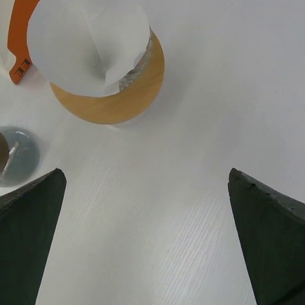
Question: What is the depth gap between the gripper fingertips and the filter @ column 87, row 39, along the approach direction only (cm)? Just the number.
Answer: 15.9

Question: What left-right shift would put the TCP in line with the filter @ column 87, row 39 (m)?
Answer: 0.058 left

